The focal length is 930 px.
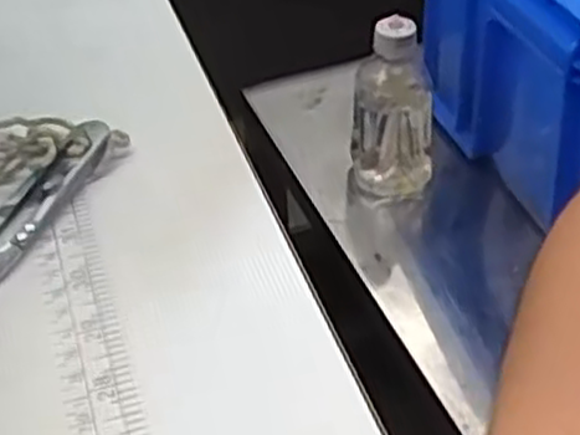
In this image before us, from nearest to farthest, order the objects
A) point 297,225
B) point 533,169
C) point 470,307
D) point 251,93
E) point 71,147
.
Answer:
point 71,147, point 470,307, point 533,169, point 251,93, point 297,225

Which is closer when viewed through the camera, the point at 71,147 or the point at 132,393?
the point at 132,393

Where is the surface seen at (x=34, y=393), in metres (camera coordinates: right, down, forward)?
(-0.081, 0.056, 0.294)

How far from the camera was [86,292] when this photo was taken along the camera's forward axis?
0.326 m

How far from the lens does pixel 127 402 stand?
29.0cm

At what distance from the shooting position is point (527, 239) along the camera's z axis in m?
0.706

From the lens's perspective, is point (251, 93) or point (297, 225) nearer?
point (251, 93)

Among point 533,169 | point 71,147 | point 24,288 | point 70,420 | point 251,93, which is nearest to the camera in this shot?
point 70,420

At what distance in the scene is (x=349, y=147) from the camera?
0.798m

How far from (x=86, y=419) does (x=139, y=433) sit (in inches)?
0.70

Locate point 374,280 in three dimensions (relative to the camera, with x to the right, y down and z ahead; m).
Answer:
(0.062, 0.046, 0.690)

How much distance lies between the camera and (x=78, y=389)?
0.293m

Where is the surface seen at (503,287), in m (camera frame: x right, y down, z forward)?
(0.155, 0.051, 0.678)

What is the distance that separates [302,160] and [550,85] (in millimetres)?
209

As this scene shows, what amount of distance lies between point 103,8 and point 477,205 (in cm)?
36.3

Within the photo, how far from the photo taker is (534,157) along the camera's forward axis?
30.17 inches

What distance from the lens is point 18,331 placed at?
314 mm

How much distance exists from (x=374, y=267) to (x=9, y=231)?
0.390 m

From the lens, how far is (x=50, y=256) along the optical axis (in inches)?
13.38

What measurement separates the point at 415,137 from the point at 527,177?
4.06 inches

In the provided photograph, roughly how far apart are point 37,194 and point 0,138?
0.136 feet

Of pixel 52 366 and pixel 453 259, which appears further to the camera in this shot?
pixel 453 259

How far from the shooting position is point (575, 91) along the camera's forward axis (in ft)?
1.995
